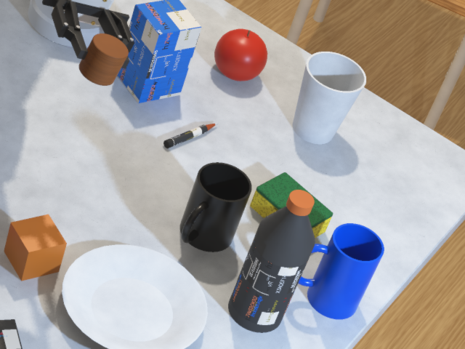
Question: Quick check: how far is the spot at x=194, y=201 from the plate at x=134, y=299? Report lengths in m.
Answer: 0.15 metres

Question: Which one is more in the foreground, the bottle at x=274, y=265 or the box at x=160, y=49?
Answer: the bottle

Question: From this vantage point, how far off is the plate at x=134, y=299? Report lengths in m.
Answer: 1.80 metres

